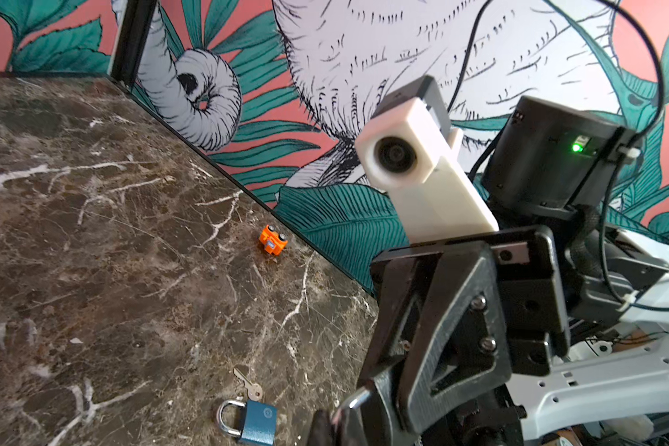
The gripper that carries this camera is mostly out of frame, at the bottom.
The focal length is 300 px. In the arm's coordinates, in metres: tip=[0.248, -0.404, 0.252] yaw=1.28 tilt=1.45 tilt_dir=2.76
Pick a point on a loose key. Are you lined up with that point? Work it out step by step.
Loose key: pixel (249, 387)
Going straight down, the gripper lands: below the picture
Error right in the picture ~ 0.047 m
Error up in the picture ~ 0.150 m
Picture right, in the arm's axes = (cos(yaw), sin(yaw)) = (cos(1.28), sin(1.28)) = (0.287, 0.958)
Picture up, in the arm's axes = (-sin(yaw), cos(yaw)) = (-0.958, 0.287)
Move = error right * picture right + error up * picture up = 0.047 * (0.287, 0.958) + 0.150 * (-0.958, 0.287) = (-0.130, 0.088) m
Goal = tip + move = (0.248, -0.404) + (-0.130, 0.088) = (0.118, -0.316) m
Length of the move = sqrt((-0.130)**2 + 0.088**2) = 0.157 m
Lined up (within 0.02 m)? 0.157 >= 0.02, so no
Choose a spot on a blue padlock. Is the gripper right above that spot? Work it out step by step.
Blue padlock: pixel (257, 423)
Going straight down, the gripper lands: below the picture
Error right in the picture ~ 0.060 m
Error up in the picture ~ 0.111 m
Picture right, in the arm's axes = (cos(yaw), sin(yaw)) = (cos(1.28), sin(1.28)) = (0.287, 0.958)
Picture up, in the arm's axes = (-sin(yaw), cos(yaw)) = (-0.958, 0.287)
Move = error right * picture right + error up * picture up = 0.060 * (0.287, 0.958) + 0.111 * (-0.958, 0.287) = (-0.089, 0.089) m
Goal = tip + move = (0.248, -0.404) + (-0.089, 0.089) = (0.159, -0.315) m
Length of the move = sqrt((-0.089)**2 + 0.089**2) = 0.126 m
Lined up (within 0.02 m)? 0.126 >= 0.02, so no
